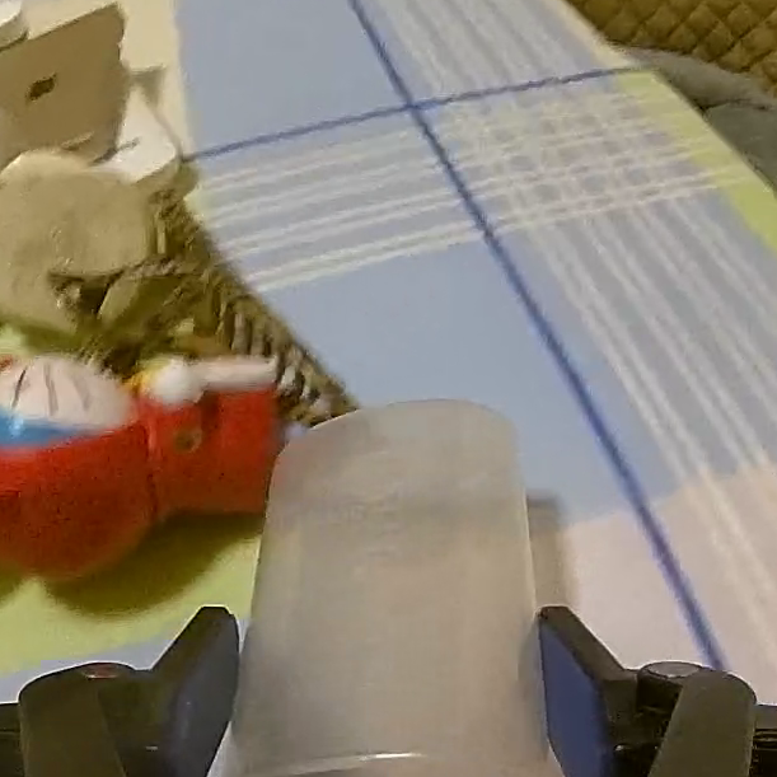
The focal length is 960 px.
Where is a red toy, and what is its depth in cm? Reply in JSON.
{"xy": [71, 464], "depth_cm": 17.5}
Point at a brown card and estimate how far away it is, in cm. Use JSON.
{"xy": [65, 80], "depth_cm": 30.4}
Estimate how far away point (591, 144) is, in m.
0.29
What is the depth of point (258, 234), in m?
0.28
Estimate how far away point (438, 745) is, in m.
0.11
